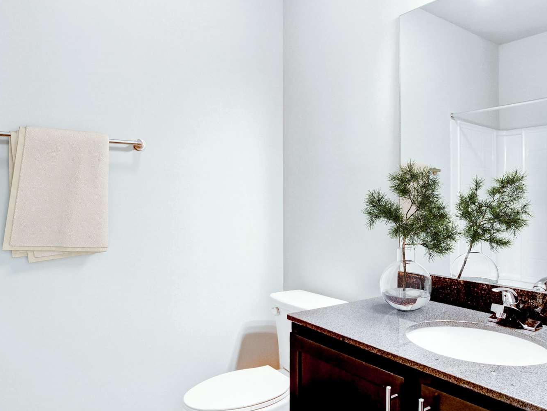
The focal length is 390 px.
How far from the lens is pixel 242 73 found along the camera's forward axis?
7.02 feet

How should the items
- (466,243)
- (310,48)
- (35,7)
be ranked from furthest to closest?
1. (310,48)
2. (35,7)
3. (466,243)

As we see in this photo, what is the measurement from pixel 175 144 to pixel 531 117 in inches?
56.6

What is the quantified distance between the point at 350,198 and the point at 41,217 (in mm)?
1313

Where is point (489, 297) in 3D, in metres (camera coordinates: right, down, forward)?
(0.70, 0.30, 1.28)

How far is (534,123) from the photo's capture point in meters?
1.19

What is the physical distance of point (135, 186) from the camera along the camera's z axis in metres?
1.80

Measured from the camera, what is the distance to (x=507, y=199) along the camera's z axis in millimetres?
1248

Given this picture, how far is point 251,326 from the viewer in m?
2.16

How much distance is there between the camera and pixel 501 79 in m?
1.27

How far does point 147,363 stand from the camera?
5.96 ft

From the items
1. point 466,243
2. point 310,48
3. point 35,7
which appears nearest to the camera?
point 466,243

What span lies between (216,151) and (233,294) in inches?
30.2

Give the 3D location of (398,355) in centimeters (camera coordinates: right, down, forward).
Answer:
(29, 35, 91)

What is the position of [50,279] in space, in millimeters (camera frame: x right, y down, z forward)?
(-932, 309, 1603)

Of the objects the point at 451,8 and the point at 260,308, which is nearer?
the point at 451,8

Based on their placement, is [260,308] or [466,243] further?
[260,308]

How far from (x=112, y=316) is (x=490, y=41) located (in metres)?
1.81

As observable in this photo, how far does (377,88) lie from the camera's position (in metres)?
1.69

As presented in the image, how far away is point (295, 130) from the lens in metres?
2.18

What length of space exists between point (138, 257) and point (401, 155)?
1.24 m

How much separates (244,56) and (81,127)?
0.95 metres

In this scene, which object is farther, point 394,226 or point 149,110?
point 149,110
